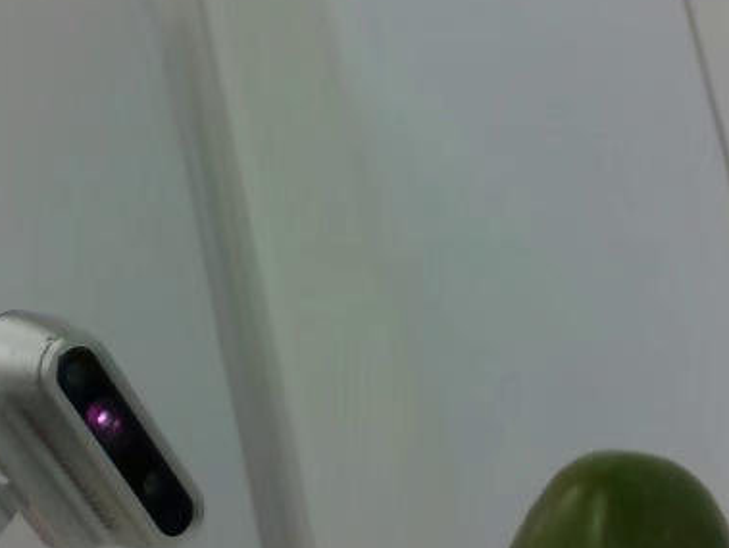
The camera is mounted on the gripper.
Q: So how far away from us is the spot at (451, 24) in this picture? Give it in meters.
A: 0.710
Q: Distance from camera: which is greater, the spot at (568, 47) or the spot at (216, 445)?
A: spot at (216, 445)
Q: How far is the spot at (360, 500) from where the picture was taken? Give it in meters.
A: 0.949
